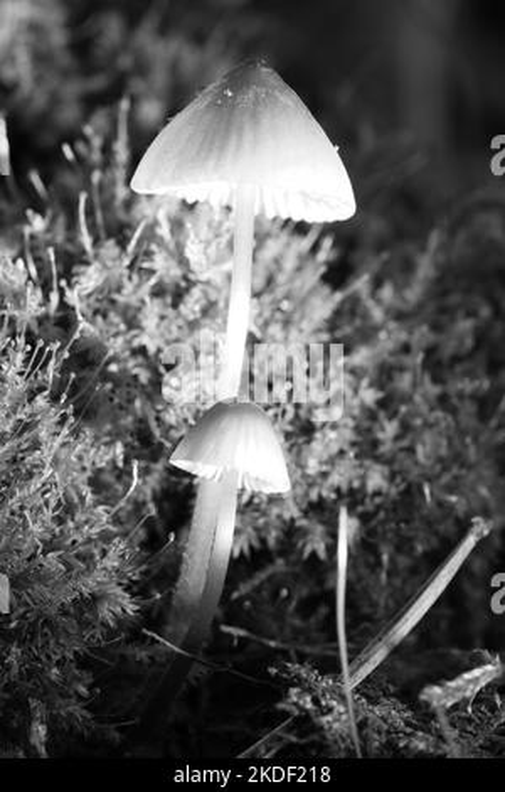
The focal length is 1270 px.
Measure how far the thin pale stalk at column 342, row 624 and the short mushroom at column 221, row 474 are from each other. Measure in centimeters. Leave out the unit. 2.1
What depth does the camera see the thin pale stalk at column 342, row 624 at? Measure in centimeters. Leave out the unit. 12.1
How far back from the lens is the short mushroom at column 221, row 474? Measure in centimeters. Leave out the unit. 13.2
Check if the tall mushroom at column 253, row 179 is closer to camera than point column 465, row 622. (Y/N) Y.
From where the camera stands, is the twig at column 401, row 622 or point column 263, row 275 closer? twig at column 401, row 622
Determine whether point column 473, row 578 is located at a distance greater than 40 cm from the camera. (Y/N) N.
